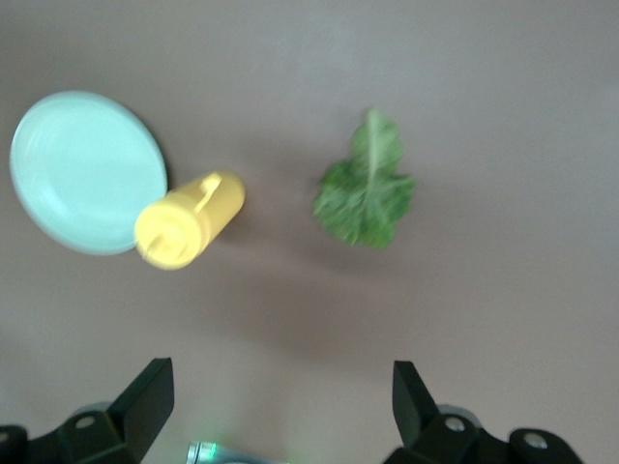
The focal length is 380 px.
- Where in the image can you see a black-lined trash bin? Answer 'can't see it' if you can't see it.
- can't see it
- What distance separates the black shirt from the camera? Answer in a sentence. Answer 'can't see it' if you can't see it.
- can't see it
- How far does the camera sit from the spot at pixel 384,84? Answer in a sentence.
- The depth is 43.2 centimetres.
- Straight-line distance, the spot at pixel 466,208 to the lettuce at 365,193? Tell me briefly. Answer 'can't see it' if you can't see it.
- 13.3 centimetres
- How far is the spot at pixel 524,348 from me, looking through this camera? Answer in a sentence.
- That's 53.5 centimetres.
